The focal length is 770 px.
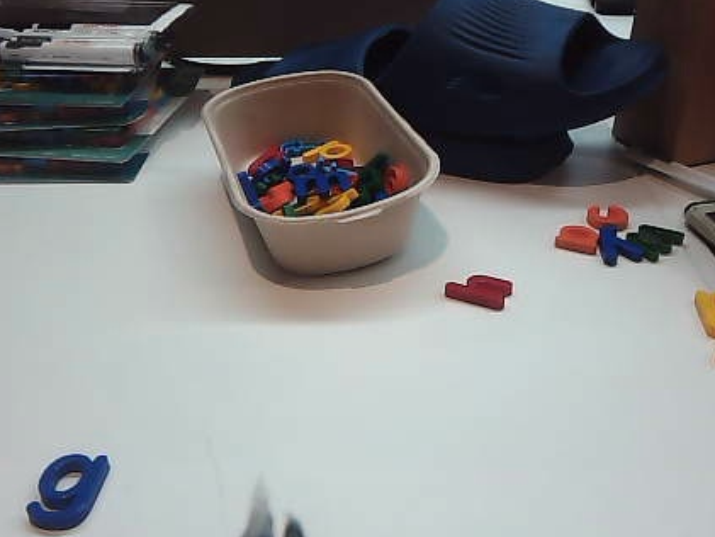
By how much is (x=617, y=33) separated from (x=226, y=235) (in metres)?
0.55

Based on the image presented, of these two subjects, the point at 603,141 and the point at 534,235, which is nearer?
the point at 534,235

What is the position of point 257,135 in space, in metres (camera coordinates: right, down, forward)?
(-0.070, -0.093, 0.534)

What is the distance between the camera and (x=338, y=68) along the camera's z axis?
1.791 feet

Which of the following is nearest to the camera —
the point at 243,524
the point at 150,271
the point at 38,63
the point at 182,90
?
the point at 243,524

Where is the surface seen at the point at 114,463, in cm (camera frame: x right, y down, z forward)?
(-9.7, 7.8, 31.2)

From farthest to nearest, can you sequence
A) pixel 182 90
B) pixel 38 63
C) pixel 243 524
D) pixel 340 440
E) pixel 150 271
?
pixel 182 90 → pixel 38 63 → pixel 150 271 → pixel 340 440 → pixel 243 524

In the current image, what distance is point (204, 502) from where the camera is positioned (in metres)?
0.29

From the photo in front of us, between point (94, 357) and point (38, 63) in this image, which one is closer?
point (94, 357)

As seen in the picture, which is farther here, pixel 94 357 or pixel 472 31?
pixel 472 31

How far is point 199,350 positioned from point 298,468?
92 mm

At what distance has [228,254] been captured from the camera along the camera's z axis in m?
0.45

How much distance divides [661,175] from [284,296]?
28.5cm

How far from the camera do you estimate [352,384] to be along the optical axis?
0.35 m

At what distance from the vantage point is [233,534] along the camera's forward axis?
282 mm

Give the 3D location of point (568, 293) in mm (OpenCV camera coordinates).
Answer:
(111, 13, 410)

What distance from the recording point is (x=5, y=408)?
34.0 cm

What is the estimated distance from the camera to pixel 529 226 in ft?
1.54

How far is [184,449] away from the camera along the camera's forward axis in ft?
1.04

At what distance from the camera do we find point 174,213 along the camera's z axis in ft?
1.61

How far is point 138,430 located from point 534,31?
342 mm

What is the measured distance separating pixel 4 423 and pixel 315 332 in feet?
0.47

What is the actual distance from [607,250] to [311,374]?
0.19m
